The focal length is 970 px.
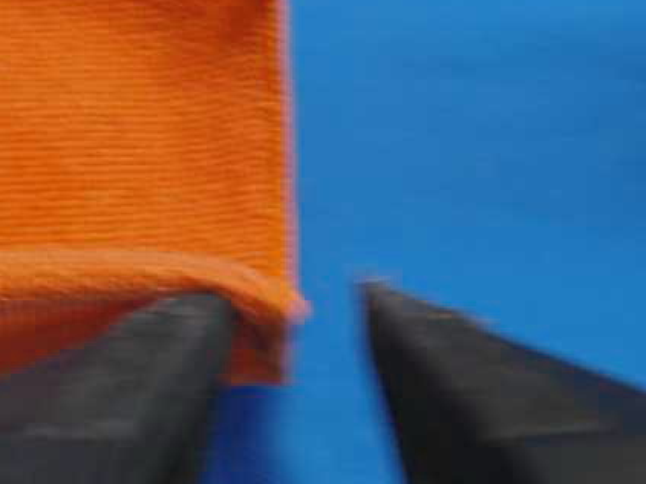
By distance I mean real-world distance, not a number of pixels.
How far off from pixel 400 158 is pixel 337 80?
0.024m

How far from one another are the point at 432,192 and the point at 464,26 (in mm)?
45

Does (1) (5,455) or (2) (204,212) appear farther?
(2) (204,212)

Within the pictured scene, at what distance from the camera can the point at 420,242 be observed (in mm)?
222

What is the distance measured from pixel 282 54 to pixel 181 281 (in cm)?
8.0

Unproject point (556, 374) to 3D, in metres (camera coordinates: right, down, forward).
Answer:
(0.028, 0.016, 0.119)

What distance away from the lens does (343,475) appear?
0.202 m

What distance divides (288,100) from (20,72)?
6.1cm

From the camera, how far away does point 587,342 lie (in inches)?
4.92

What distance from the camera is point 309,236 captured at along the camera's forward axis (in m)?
0.219

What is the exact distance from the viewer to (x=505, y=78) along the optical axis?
238mm

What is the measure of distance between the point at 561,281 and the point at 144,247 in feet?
0.307

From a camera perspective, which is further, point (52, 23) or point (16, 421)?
point (52, 23)

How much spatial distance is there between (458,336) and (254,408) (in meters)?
0.080

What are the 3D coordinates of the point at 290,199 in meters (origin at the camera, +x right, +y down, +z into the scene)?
(-0.007, -0.009, 0.209)

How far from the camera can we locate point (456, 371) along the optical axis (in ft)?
0.395

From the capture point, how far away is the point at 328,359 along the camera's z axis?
0.210 meters

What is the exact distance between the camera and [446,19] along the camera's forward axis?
0.242 meters

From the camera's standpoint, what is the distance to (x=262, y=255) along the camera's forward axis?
0.205 meters

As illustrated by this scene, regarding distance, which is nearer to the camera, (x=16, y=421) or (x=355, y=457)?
(x=16, y=421)

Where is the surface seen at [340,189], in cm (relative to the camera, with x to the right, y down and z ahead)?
(0.4, -1.2, 22.4)
